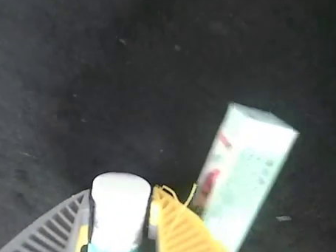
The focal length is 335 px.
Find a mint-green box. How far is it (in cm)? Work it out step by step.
Pixel: (244, 175)
Edge pixels: (206, 159), (268, 191)
Size in the image = √((268 - 206)² + (191 - 159)²) = 70 px
Actual size ≈ 2.3 cm
Distance = focal length · actual size / size in the image = 335 · 2.3 / 70 = 11.0 cm
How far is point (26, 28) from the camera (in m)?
0.104
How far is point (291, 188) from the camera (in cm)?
12.5
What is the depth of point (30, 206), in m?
0.130
